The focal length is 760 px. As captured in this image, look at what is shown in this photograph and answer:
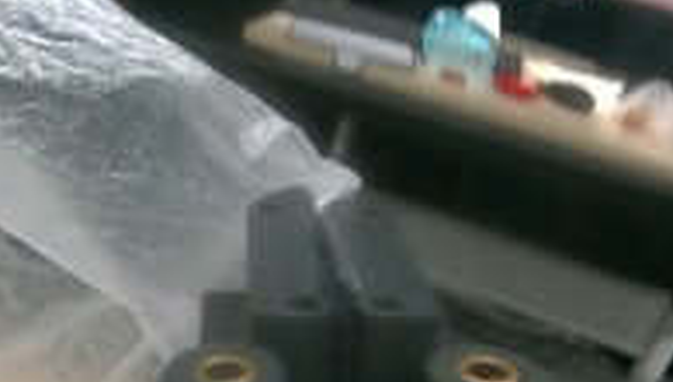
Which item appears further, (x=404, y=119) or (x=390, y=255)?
(x=404, y=119)

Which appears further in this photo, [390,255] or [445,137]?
[445,137]

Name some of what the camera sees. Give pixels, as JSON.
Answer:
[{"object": "bag", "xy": [282, 189]}]

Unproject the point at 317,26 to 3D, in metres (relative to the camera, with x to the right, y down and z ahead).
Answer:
(-0.034, -0.267, 1.246)

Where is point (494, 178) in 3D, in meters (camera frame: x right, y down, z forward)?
(0.314, -0.023, 1.575)

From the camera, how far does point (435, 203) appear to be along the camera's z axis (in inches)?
63.83

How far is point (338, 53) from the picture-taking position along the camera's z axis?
113.4 centimetres

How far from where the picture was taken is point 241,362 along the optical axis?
2.84 inches

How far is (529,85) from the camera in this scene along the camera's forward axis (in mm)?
1188

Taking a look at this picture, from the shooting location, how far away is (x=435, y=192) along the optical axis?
1612 mm

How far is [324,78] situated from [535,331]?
117.6 cm

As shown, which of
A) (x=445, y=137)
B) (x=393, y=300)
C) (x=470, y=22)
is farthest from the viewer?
(x=470, y=22)

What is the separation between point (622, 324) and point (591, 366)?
21.8 centimetres

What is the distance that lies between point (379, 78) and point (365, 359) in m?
1.02

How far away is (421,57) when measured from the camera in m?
1.23

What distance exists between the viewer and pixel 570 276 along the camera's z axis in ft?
5.26

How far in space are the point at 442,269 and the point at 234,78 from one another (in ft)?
2.69

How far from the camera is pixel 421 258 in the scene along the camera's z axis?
5.485ft
